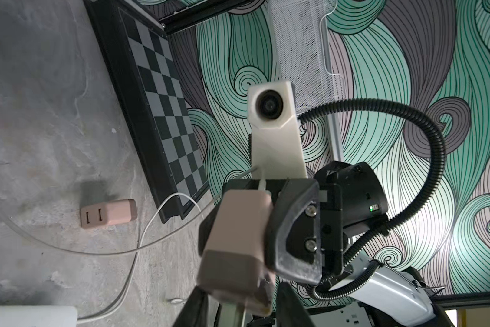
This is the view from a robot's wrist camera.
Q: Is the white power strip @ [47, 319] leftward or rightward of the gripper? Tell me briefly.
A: I'm going with left.
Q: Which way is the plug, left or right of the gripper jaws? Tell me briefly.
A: From what I can see, left.
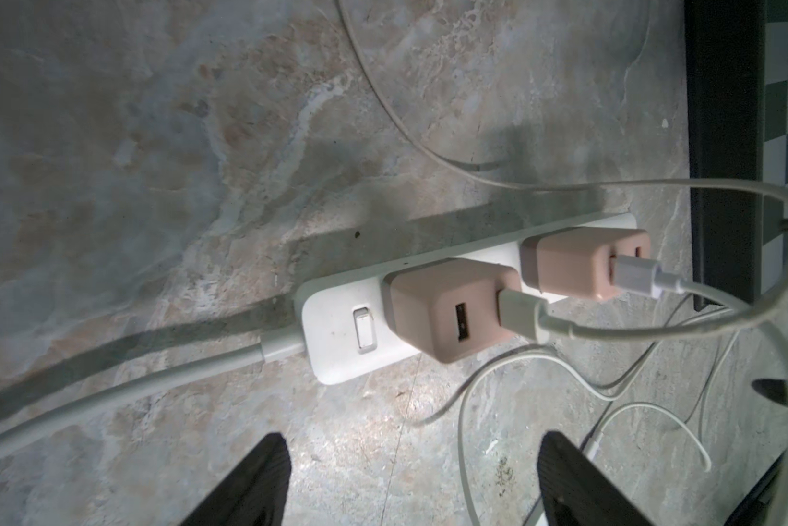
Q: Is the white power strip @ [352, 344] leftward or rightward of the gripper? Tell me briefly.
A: I'm going with left.
